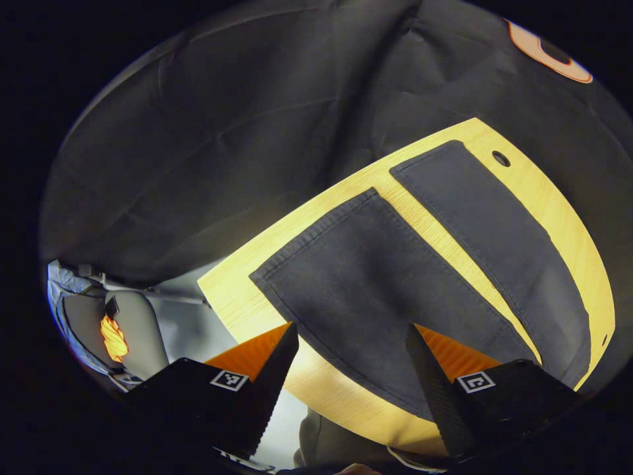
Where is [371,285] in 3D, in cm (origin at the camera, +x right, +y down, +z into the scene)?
(6.5, 6.6, 24.0)

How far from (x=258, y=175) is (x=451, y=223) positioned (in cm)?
61.0

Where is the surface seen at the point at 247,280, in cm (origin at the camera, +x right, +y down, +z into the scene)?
(-9.0, 6.1, 25.7)

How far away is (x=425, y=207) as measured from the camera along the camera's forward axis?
0.908 feet

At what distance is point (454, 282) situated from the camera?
9.01 inches

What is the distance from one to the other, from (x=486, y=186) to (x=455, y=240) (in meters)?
0.167

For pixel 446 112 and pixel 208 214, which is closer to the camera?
pixel 446 112

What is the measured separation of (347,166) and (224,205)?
1.749 ft

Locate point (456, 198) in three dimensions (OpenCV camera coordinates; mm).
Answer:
(221, -73, 278)

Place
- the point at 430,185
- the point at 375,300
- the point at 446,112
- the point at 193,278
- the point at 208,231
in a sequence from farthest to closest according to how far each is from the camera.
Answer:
the point at 193,278 > the point at 208,231 > the point at 446,112 > the point at 430,185 > the point at 375,300

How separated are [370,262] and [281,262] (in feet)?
0.365

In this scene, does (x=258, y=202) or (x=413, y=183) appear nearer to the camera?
(x=413, y=183)

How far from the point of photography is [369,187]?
29.4 centimetres

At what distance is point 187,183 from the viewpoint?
54.7 cm

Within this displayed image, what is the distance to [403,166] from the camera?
0.996 feet

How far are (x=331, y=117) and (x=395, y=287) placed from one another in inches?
23.18

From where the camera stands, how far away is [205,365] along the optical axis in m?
0.074

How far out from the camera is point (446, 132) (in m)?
0.355

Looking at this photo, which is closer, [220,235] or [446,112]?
[446,112]

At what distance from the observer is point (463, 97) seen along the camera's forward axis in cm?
40.8

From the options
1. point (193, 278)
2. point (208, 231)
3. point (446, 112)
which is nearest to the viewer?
point (446, 112)

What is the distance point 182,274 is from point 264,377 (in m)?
1.250

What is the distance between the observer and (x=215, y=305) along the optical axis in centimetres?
24.7
